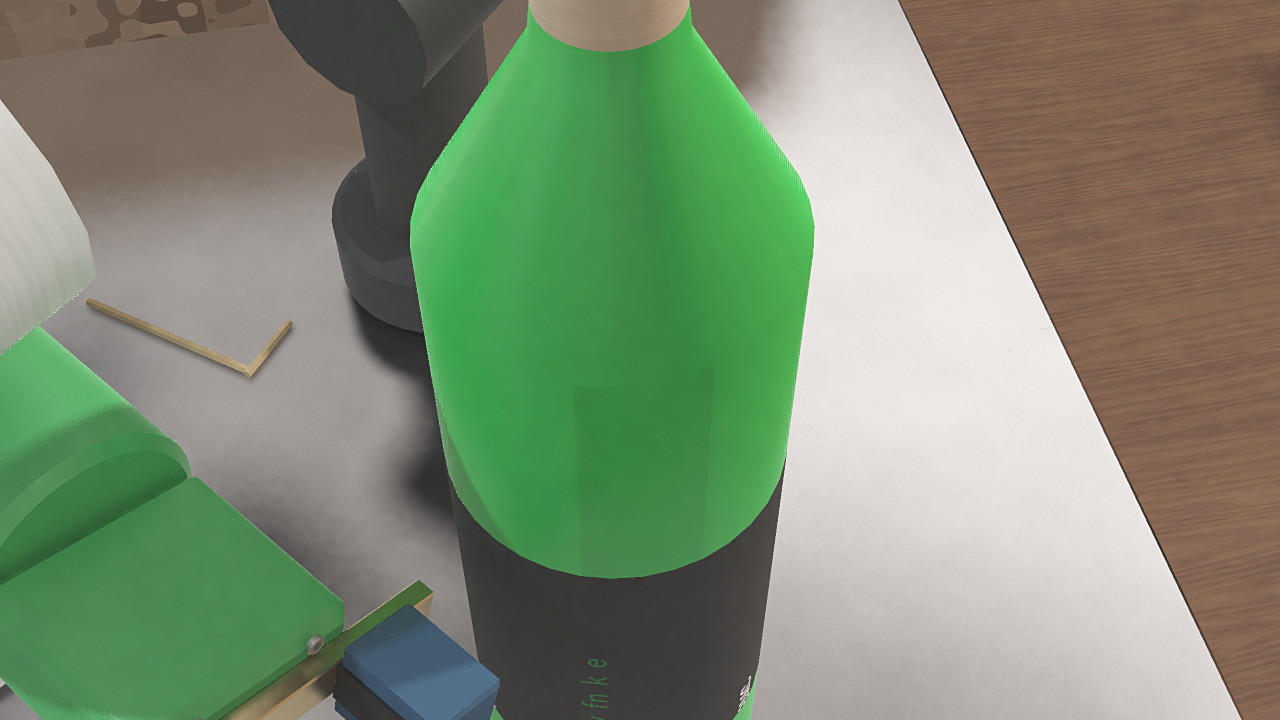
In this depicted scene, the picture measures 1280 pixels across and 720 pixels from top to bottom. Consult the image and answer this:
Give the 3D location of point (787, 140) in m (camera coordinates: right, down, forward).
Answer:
(0.063, -0.094, 0.693)

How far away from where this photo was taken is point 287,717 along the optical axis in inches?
14.24

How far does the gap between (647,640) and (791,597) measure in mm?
155

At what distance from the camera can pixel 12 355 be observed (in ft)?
1.239

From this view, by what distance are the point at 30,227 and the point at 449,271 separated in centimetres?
8.3

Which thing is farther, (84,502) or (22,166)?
(84,502)

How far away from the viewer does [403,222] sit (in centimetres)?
60.2

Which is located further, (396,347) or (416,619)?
(396,347)

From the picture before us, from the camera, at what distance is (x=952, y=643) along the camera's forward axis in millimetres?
548

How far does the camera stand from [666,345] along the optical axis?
322mm

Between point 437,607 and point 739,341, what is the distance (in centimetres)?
26.0

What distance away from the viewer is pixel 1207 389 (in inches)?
70.32

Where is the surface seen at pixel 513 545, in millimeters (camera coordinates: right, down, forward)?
(-30, 45, 388)

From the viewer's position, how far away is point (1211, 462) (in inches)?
68.00

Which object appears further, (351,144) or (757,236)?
(351,144)

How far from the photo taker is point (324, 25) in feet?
1.711

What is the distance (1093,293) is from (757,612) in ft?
4.957
